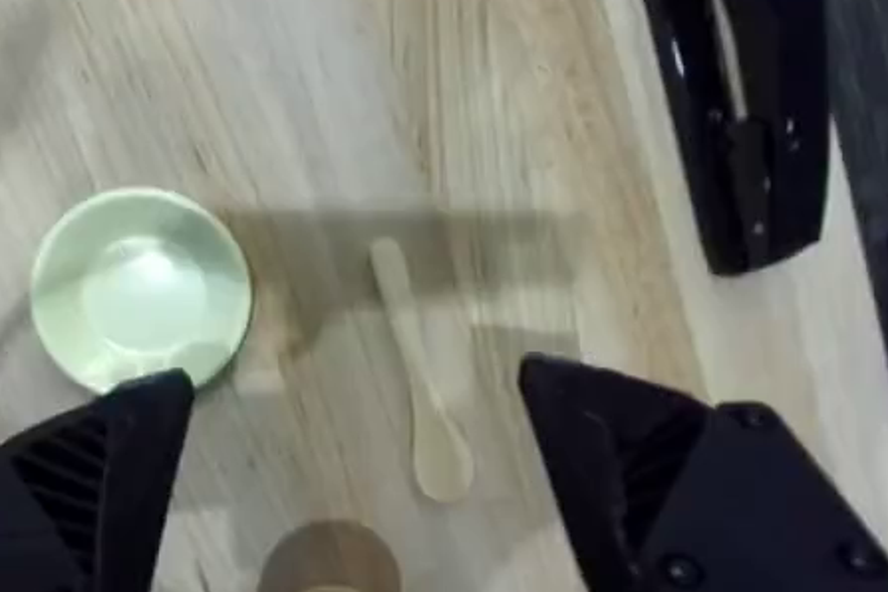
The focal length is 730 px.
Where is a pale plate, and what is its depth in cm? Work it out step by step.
Location: (140, 293)
Endpoints: (29, 297), (249, 280)
Size in the image = √((249 - 29)² + (297 - 280)²) = 221 px
True size ≈ 8.0 cm
Depth = focal length · true size / size in the image = 730 · 8.0 / 221 = 26.4 cm
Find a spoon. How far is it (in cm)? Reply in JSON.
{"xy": [420, 392], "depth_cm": 29.8}
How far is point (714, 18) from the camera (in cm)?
27.7
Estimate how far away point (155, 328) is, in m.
0.28
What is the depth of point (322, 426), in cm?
29.5
